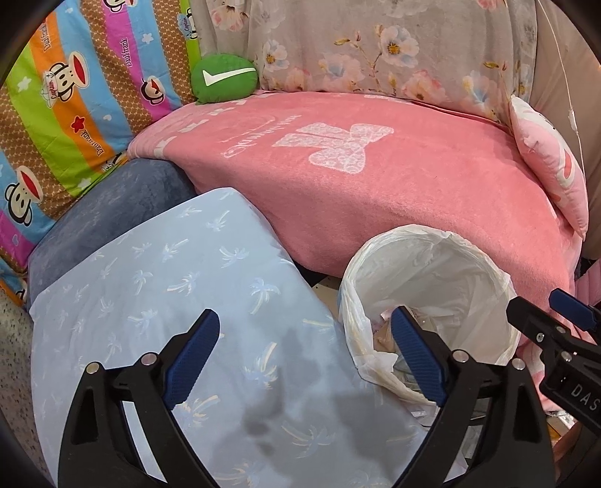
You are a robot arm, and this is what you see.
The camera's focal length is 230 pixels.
The spot at pixel (358, 273) vs the dark blue pillow at (113, 210): is the first one farther from the camera? -> nope
The light blue pillow at (169, 300) vs the spot at pixel (301, 356): is the first one farther from the camera? -> yep
The spot at pixel (201, 405) vs the spot at pixel (117, 207): is the first one farther from the camera? -> nope
The spot at pixel (216, 255) vs the spot at pixel (241, 213): is the first one farther from the camera? -> nope
How far away from the viewer does the spot at pixel (476, 156) sit? Answer in a sentence. -> The camera sees the spot at pixel (476, 156) at a depth of 41.2 centimeters.
